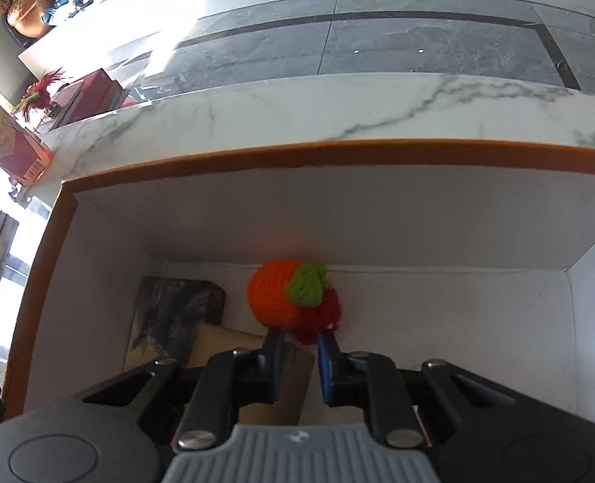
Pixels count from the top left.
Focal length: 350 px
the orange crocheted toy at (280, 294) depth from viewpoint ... 0.18 meters.
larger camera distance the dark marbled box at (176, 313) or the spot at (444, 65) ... The spot at (444, 65).
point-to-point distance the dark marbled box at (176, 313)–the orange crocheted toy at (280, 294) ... 0.08 meters.
